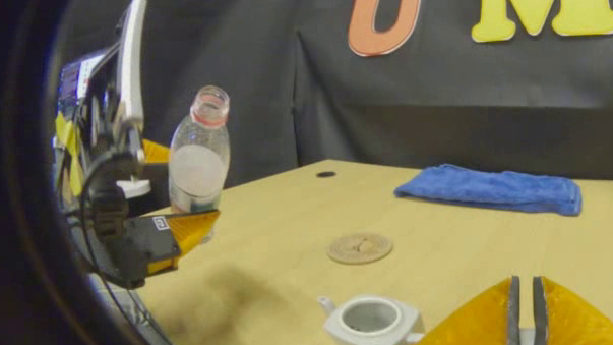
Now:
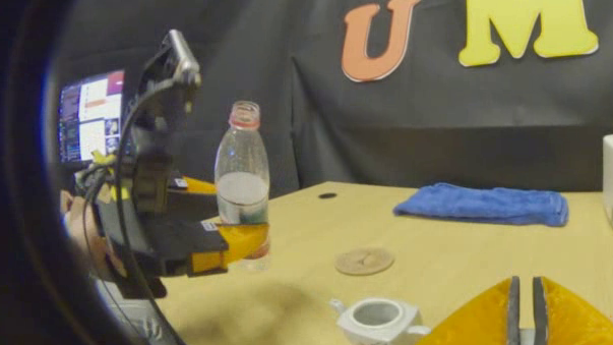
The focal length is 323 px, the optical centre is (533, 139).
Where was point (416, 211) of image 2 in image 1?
[419, 193]
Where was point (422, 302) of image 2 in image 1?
[421, 296]
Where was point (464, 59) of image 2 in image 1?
[477, 35]
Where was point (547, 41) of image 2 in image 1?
[566, 19]
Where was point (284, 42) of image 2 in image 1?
[289, 16]
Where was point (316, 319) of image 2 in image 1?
[309, 310]
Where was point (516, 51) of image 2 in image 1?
[533, 28]
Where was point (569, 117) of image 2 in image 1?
[587, 100]
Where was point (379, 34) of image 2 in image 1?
[388, 8]
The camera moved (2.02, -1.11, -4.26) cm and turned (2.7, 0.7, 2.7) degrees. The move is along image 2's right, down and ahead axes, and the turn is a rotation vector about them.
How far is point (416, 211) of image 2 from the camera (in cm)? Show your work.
In image 1: (419, 193)
Lens distortion: too large to triangulate
Depth by eye ~ 63.1 cm
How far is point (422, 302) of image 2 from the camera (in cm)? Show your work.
In image 1: (421, 296)
Lens distortion: too large to triangulate
Depth by eye ~ 31.8 cm
